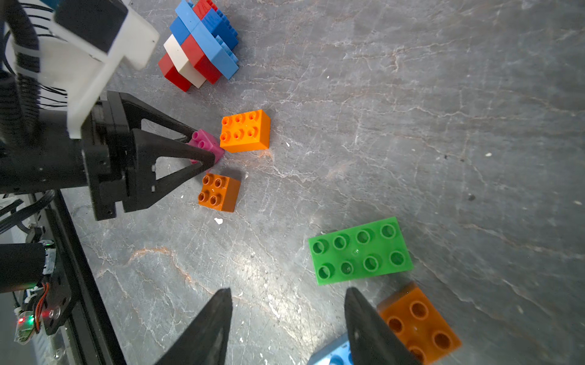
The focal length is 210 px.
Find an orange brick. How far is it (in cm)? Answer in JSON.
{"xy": [245, 131], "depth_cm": 20.3}
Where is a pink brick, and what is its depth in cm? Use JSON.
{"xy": [209, 144], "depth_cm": 22.5}
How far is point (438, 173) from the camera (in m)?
0.147
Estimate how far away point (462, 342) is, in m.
0.125
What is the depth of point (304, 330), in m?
0.163
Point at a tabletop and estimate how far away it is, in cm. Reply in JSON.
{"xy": [442, 126], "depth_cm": 15.2}
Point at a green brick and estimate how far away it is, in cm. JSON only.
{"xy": [360, 252], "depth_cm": 14.0}
